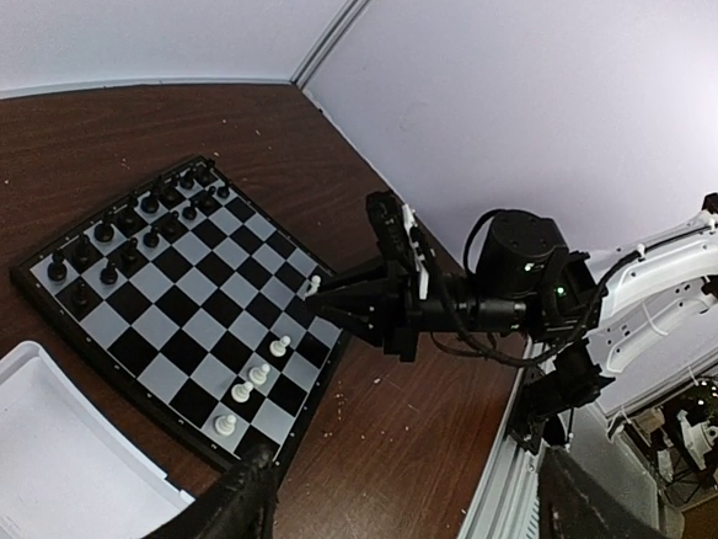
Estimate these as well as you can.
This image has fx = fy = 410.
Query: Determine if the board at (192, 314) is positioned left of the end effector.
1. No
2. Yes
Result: 2. Yes
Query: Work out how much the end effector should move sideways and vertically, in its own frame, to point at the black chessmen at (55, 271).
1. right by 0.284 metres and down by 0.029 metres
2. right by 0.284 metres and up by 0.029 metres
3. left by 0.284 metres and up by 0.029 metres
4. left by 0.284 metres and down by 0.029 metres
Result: 4. left by 0.284 metres and down by 0.029 metres
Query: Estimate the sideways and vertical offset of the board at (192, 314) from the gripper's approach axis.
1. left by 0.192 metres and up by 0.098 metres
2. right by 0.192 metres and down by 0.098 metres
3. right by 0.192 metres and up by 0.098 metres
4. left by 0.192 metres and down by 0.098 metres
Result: 4. left by 0.192 metres and down by 0.098 metres
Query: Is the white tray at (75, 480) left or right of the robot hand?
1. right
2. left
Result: 2. left
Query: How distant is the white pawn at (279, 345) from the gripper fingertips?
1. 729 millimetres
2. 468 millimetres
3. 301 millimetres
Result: 3. 301 millimetres
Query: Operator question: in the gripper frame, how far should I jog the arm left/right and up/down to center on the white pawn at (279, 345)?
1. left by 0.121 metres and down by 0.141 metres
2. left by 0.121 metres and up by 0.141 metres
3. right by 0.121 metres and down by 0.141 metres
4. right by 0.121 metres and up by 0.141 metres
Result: 1. left by 0.121 metres and down by 0.141 metres
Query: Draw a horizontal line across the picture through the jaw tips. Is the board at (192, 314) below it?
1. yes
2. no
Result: 2. no
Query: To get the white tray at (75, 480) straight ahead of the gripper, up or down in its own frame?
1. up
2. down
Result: 2. down
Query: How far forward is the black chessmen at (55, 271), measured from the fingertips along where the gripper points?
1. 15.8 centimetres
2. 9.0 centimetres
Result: 1. 15.8 centimetres
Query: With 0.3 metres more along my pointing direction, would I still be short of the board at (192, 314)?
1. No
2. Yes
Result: 1. No
